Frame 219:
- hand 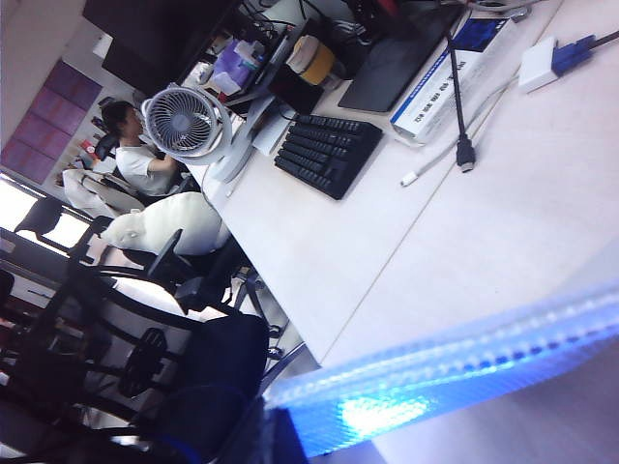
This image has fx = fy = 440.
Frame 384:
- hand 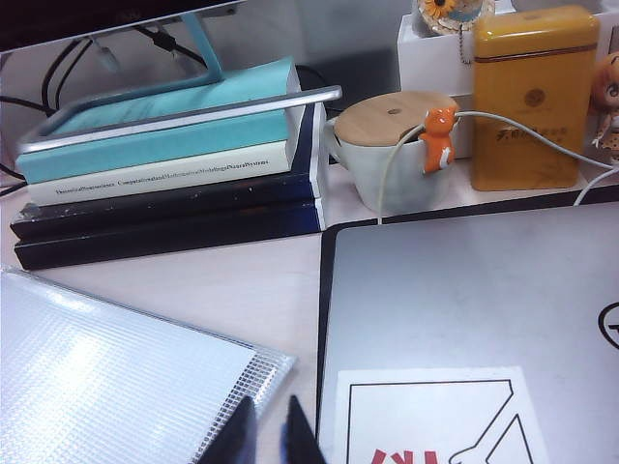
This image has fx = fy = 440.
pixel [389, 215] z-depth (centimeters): 39
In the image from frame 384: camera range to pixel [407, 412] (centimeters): 21
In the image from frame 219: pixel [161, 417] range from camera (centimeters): 170
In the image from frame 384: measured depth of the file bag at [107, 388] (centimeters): 28
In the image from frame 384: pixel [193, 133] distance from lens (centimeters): 39
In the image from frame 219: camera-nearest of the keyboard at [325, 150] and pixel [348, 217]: pixel [348, 217]
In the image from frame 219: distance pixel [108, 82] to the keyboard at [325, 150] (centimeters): 490
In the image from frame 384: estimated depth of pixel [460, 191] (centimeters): 40
